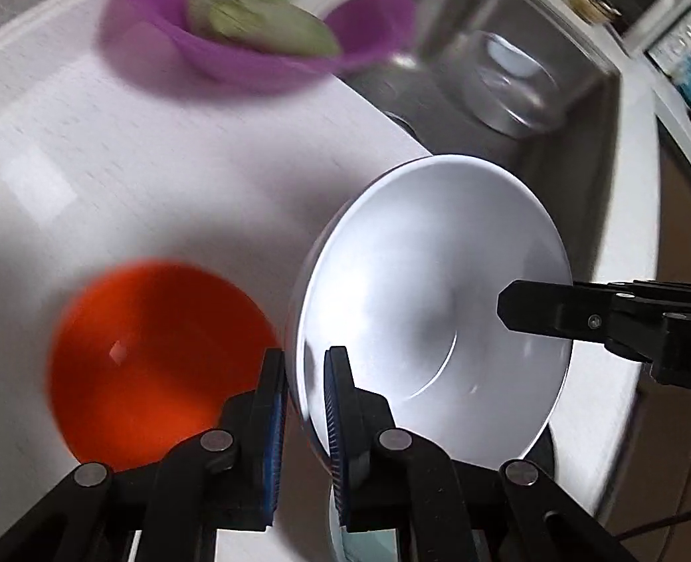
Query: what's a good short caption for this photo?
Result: gripper holding a bowl by a sink
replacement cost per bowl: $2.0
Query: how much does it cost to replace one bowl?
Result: $2.0
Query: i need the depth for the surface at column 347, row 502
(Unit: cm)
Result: approx. 7.2 centimeters
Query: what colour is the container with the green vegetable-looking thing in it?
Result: purple
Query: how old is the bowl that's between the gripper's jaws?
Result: can't tell from the photo
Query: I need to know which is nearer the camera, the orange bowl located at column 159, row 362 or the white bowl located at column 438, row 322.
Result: the white bowl
